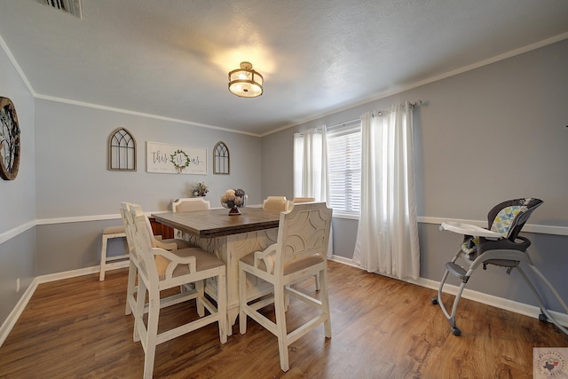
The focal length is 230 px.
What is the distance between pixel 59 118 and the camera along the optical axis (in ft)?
9.86

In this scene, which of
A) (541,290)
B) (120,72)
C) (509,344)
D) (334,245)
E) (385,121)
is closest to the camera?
(509,344)

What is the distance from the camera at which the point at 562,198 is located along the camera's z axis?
6.21 ft

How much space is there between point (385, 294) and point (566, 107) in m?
2.28

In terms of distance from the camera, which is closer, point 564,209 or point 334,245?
point 564,209

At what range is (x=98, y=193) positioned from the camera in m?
3.28

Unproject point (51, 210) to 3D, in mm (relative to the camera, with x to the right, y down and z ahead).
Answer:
(-3053, 279, 2959)

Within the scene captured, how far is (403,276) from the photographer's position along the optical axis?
8.95 feet

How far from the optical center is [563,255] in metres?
1.89

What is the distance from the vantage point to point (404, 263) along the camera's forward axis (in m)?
2.71

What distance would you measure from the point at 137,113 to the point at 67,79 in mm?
1051

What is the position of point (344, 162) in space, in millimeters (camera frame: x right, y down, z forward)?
(951, -416, 3531)

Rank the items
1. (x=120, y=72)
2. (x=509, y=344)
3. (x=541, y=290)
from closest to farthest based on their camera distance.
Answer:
(x=509, y=344), (x=541, y=290), (x=120, y=72)

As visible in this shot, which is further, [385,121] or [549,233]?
[385,121]

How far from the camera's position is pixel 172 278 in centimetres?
148

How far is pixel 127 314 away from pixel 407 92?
386 cm

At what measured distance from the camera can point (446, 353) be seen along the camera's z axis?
5.20 ft

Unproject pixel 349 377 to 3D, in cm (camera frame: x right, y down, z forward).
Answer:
(40, 116, 139)

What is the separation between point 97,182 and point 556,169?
5190 millimetres

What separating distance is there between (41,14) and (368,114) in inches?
126

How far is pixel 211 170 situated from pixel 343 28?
3321mm

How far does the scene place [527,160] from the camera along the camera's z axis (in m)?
2.04

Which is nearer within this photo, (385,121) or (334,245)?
(385,121)
